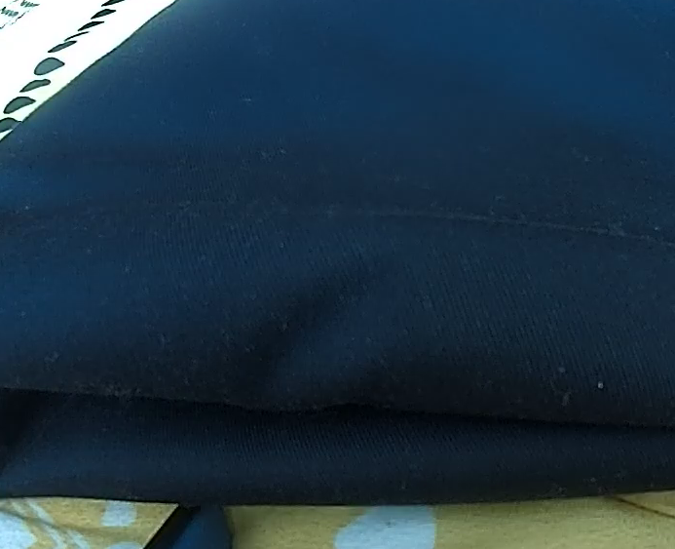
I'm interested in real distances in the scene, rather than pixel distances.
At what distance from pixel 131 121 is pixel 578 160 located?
96 mm

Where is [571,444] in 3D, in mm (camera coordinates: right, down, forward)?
(34, 25, 82)

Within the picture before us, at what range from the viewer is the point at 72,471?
105 millimetres

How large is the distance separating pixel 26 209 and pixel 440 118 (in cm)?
8.5

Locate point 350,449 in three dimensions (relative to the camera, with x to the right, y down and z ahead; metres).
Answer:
(0.002, 0.027, 0.091)

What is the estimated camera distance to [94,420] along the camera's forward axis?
0.108m

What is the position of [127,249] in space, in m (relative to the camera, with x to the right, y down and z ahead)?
(-0.035, -0.005, 0.096)

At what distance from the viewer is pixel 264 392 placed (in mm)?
90

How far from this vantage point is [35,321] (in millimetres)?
94

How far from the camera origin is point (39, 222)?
106 mm

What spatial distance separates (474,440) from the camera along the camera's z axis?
0.284ft

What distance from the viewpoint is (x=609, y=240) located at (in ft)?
0.287

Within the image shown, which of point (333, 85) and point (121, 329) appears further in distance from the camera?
point (333, 85)

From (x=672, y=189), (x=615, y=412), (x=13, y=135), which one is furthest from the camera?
(x=13, y=135)

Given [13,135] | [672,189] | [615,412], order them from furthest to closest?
[13,135]
[672,189]
[615,412]

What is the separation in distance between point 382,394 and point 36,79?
274 mm

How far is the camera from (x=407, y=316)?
0.083 m

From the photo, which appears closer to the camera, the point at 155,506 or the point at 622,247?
the point at 622,247

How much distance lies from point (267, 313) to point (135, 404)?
39 mm

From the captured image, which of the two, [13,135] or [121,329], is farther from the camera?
[13,135]

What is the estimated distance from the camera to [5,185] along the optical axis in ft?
0.381

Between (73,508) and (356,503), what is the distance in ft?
0.210

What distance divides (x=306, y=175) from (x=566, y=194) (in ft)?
0.148
